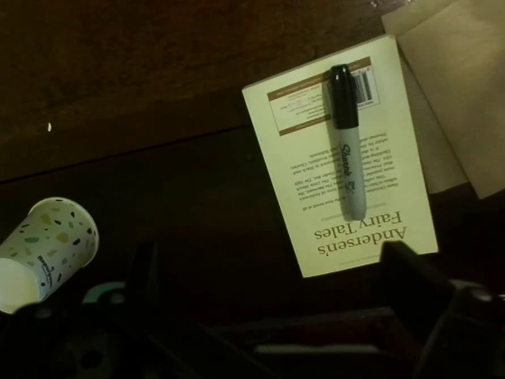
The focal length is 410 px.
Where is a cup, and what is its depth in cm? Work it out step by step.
Location: (48, 248)
Edges: (12, 231), (63, 282)
Size in the image = √((63 - 12)² + (282 - 231)²) = 72 px
Physical size ≈ 7.1 cm
Distance = focal length · physical size / size in the image = 410 · 7.1 / 72 = 40.4 cm
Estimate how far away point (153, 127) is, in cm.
41.5
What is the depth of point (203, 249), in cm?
45.6
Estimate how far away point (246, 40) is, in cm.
37.3
